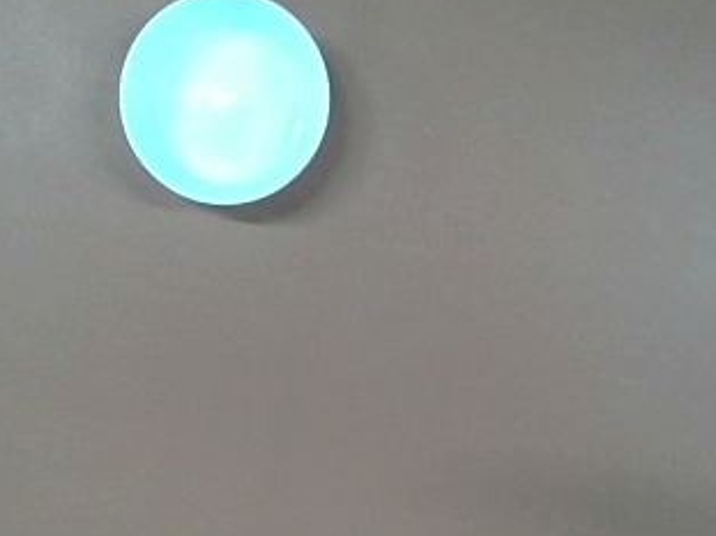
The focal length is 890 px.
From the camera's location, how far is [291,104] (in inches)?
21.14

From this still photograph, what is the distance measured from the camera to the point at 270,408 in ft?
1.82

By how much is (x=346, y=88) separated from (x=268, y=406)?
0.20 m

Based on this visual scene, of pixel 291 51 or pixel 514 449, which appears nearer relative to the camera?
pixel 291 51

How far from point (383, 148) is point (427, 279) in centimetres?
8.5

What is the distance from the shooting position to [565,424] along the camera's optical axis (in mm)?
561

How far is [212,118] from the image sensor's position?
1.774 feet

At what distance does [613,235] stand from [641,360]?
0.261ft

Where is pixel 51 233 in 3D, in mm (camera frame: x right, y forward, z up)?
(-191, 551, 21)

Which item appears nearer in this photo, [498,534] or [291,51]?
[291,51]

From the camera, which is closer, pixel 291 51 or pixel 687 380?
pixel 291 51

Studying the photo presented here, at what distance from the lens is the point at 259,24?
1.716 feet

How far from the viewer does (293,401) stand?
21.91 inches

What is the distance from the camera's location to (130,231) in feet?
1.81

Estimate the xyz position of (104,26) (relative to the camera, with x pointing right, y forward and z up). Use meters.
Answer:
(-0.154, 0.548, 0.146)

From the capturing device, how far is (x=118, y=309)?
553mm

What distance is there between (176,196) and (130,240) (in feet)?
0.13

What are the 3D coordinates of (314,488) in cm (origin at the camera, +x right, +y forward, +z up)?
(-2.8, 55.8, -14.1)

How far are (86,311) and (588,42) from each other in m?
0.35

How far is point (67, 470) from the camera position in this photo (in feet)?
1.82
